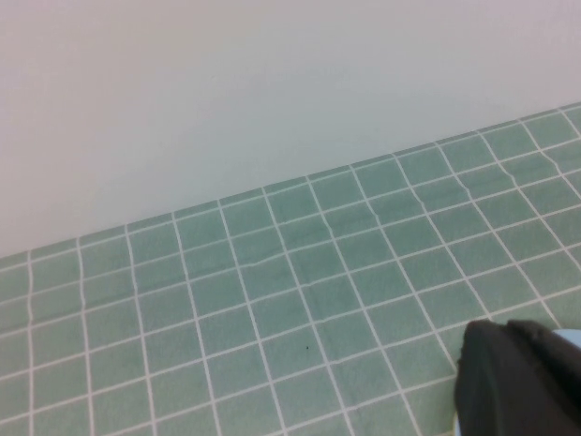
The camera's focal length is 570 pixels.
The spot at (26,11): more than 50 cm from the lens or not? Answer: Nope
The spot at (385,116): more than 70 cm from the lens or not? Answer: Nope
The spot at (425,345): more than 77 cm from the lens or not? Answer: Nope
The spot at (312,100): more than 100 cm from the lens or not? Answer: Nope
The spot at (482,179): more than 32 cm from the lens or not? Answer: Yep
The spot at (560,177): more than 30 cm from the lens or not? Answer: Yep
